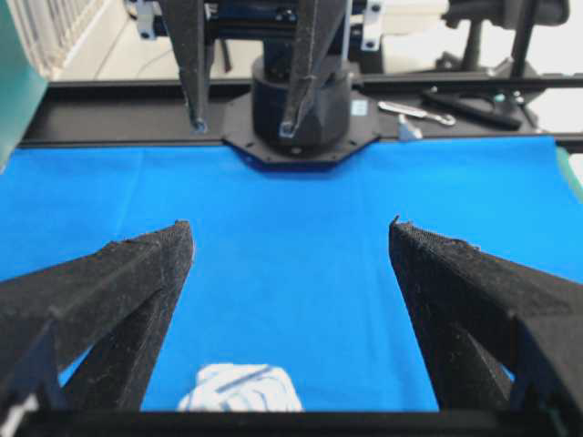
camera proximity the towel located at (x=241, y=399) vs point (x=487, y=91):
The towel located at (x=241, y=399)
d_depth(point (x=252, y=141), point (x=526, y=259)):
15.9 centimetres
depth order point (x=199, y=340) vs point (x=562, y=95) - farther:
Point (x=562, y=95)
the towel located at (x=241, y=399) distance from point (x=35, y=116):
61.4 centimetres
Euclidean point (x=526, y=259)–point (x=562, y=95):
39.9 centimetres
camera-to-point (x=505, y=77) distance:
84.7 centimetres
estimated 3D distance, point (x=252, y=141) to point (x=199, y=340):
30.2 centimetres
